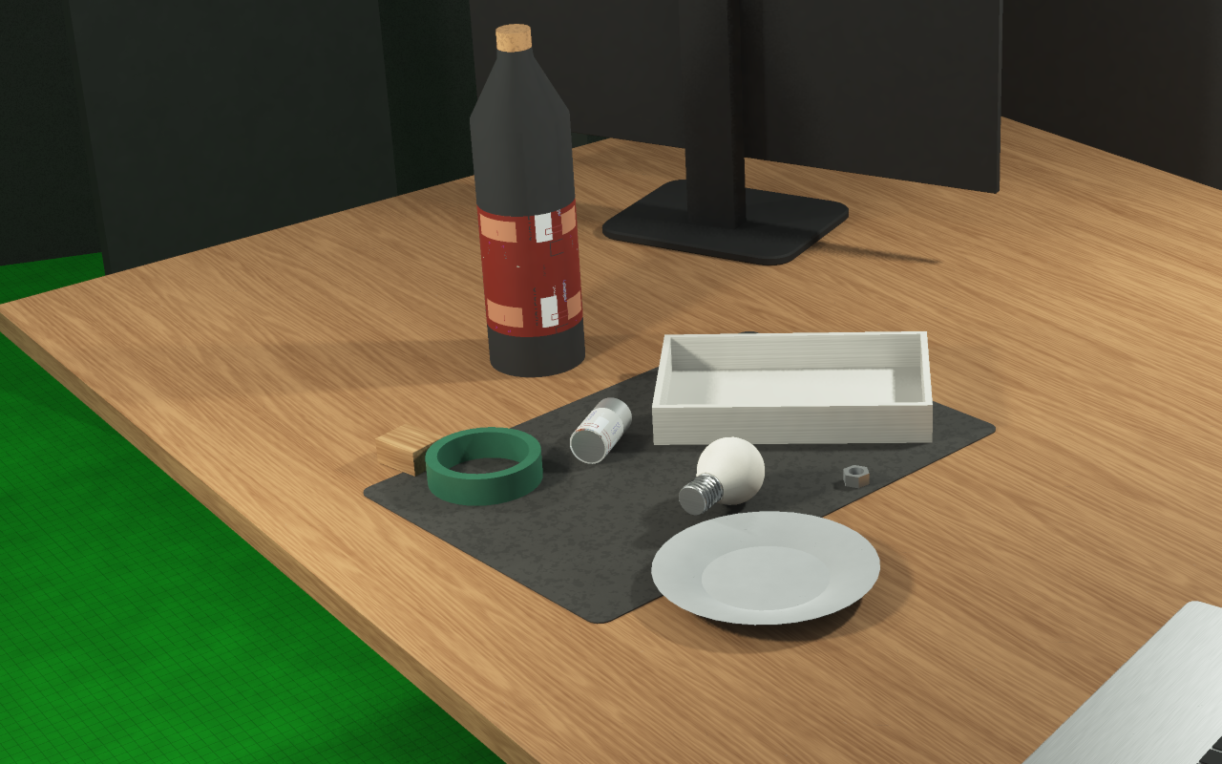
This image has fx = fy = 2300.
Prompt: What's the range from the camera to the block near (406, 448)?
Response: 190 cm

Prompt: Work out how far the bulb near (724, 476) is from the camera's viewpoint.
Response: 179 cm

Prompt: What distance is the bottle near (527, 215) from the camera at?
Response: 200 cm

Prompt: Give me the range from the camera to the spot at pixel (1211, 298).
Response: 215 cm

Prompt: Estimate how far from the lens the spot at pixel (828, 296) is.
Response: 220 cm

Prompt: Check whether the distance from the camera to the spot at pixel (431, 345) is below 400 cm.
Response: Yes

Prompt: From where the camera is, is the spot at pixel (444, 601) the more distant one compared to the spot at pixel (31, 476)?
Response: No

